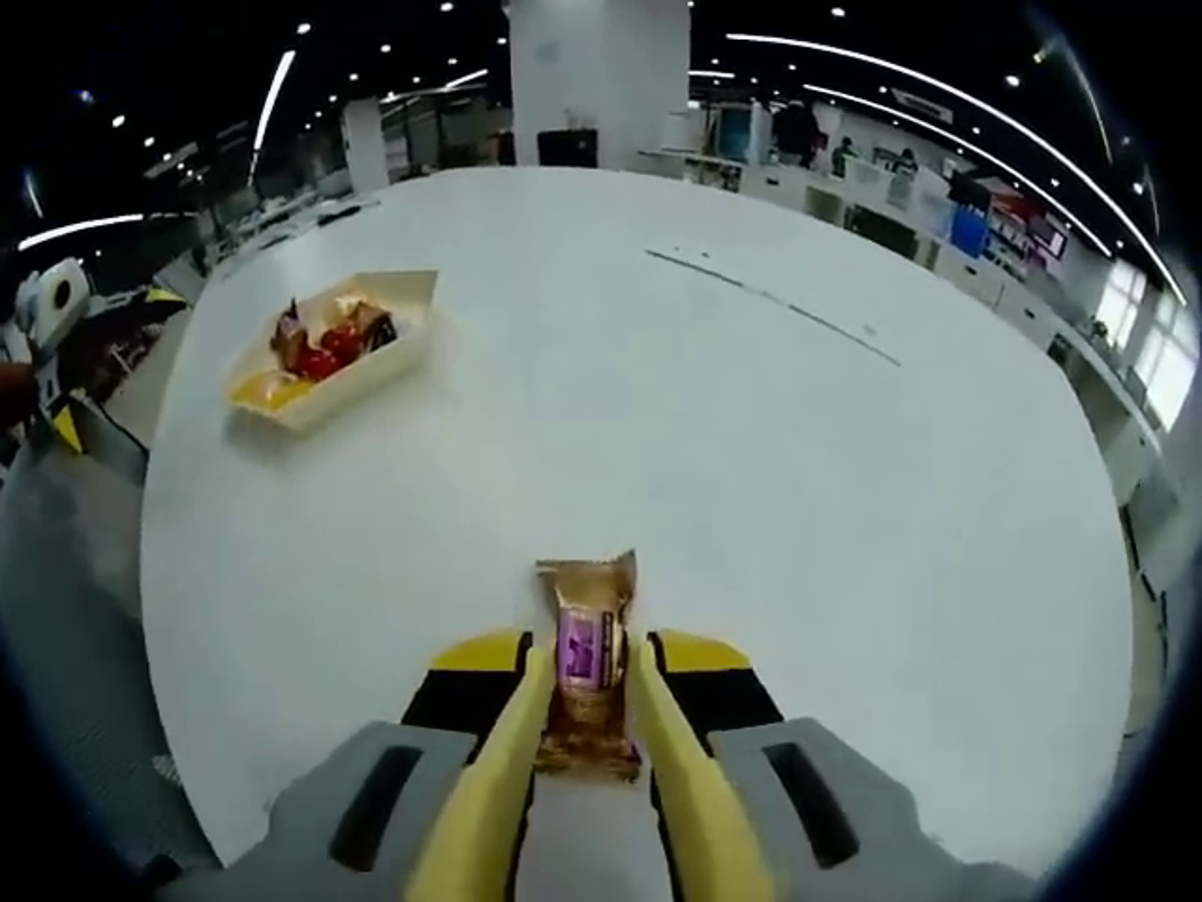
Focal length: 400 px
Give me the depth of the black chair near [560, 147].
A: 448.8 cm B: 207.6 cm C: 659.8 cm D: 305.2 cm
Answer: B
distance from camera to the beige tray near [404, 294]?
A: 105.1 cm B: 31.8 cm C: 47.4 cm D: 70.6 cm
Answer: B
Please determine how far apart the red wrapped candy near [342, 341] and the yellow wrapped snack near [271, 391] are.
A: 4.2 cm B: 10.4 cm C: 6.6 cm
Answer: C
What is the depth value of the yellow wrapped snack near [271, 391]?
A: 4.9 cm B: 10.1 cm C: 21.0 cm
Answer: C
